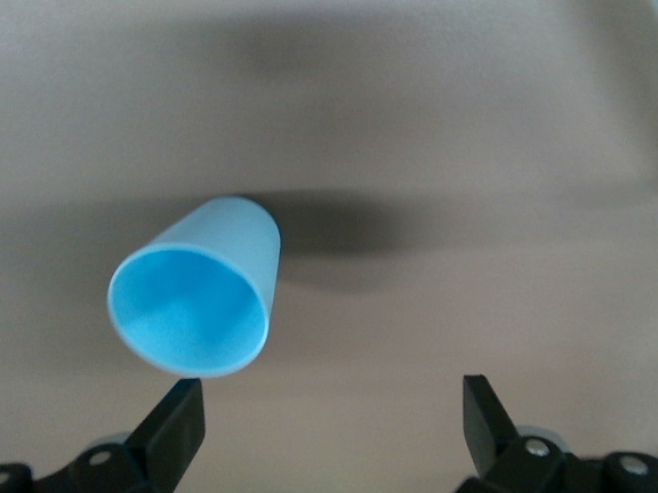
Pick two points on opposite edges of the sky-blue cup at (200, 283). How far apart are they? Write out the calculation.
Physical span ≈ 7.7 cm
Edge pixels: (164, 232), (254, 359)
Apparent span = √((254 − 164)² + (359 − 232)²) = 156 px
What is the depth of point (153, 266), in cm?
23.3
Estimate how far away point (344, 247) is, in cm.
28.3
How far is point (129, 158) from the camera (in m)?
0.260
